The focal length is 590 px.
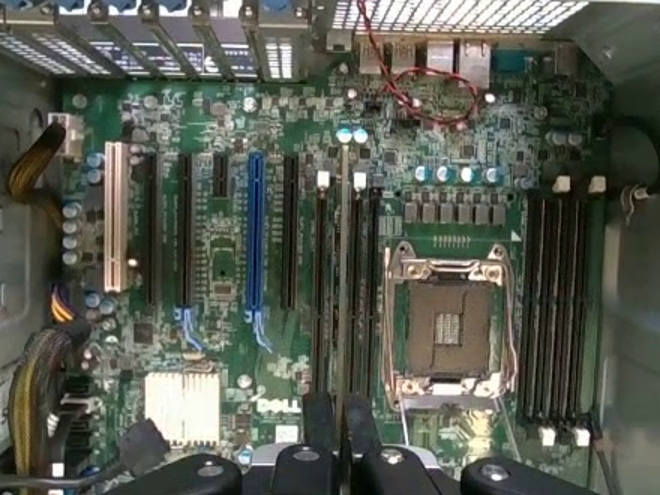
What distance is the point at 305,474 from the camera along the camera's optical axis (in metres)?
0.10

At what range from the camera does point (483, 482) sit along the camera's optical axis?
0.333ft

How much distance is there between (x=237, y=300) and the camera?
352mm

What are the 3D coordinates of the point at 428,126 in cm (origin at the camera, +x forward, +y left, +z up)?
(35.0, -5.7, 7.1)

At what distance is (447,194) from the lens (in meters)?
0.35

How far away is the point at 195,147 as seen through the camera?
0.34 metres

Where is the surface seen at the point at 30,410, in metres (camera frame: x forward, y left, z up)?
(0.271, 0.143, -0.078)

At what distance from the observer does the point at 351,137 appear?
1.140 ft

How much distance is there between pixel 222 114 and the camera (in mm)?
344

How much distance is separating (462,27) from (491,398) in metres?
0.21

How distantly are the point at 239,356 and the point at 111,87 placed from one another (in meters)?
0.18

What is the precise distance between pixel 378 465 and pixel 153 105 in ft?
0.94

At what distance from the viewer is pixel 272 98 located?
345 mm

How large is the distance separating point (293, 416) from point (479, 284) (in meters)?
0.14

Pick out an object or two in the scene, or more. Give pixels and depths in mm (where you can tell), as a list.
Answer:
- ram (344, 251)
- socket (450, 326): 361 mm

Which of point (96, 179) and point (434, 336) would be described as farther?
point (434, 336)
